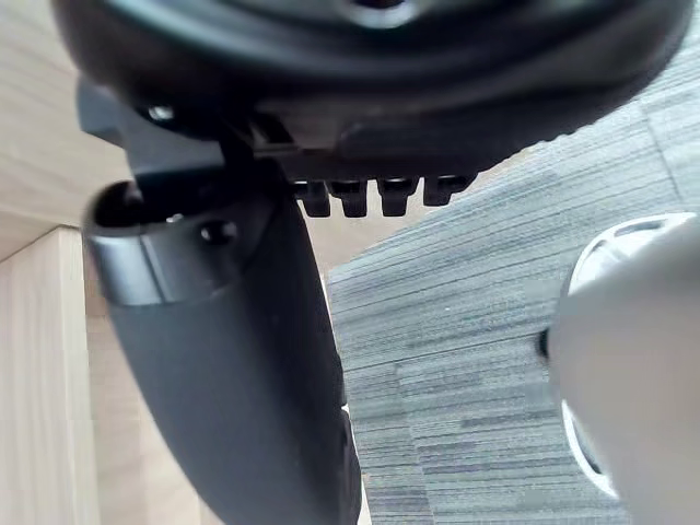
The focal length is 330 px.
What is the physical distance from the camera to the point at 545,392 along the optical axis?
1.711 feet

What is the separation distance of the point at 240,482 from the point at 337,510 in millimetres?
37

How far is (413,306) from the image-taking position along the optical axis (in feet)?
2.04

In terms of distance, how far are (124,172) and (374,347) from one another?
50.5 cm

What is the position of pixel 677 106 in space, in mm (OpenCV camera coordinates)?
(496, -251, 494)

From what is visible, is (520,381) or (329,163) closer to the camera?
(329,163)

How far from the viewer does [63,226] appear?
26.5cm

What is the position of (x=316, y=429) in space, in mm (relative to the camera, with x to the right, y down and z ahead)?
(-9, 35, 71)

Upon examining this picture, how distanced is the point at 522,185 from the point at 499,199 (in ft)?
0.14

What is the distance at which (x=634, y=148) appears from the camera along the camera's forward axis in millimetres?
511

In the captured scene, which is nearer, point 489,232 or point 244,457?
point 244,457

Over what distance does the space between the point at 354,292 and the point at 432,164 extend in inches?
23.97

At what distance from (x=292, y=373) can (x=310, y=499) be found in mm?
35

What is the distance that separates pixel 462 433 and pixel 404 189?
0.58m

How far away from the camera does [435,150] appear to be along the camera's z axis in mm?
60

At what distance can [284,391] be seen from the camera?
0.198ft

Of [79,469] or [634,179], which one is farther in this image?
[634,179]

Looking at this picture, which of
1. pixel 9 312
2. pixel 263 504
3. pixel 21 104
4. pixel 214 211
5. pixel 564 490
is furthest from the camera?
pixel 564 490

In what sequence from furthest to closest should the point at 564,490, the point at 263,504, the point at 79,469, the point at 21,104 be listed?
the point at 564,490
the point at 79,469
the point at 21,104
the point at 263,504

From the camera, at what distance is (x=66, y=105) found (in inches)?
6.90

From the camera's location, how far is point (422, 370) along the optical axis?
1.971 ft

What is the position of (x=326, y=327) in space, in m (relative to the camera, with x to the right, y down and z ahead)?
(-0.008, 0.015, 0.082)

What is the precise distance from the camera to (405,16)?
36mm
